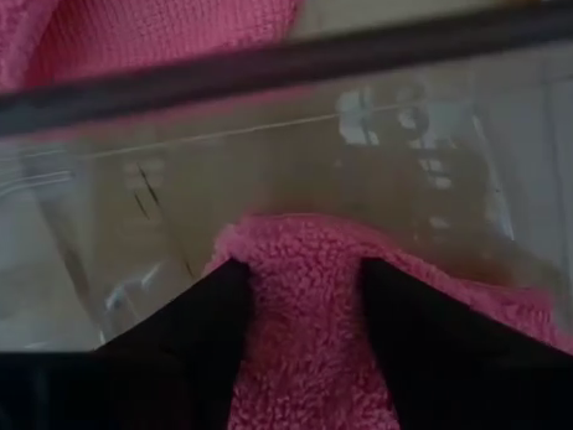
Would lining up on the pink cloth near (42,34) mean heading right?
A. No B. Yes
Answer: A
